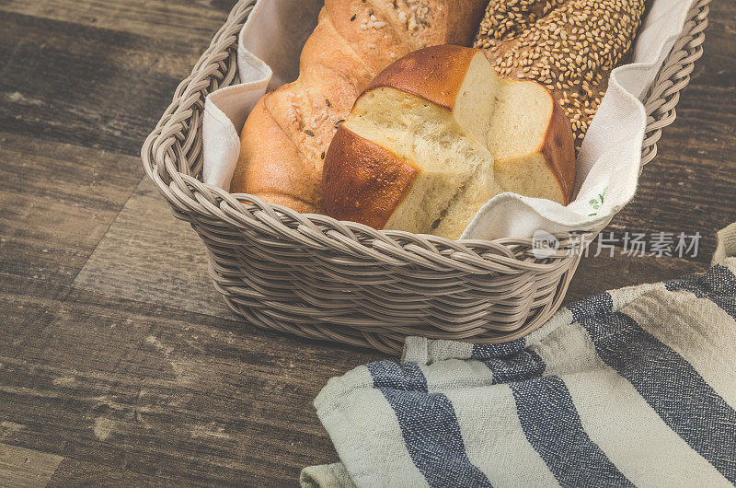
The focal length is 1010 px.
[request] What's the brown bread roll at x=445, y=145's width in mm? Answer in a sentence.
[reply] Measured across, the brown bread roll at x=445, y=145 comes to 105 millimeters.
[request] How far does the brown bread roll at x=445, y=145 lie from the point of view of this shot in mm? Answer in a sentence.
[reply] Along the camera's viewing axis, the brown bread roll at x=445, y=145 is 427 millimeters out.
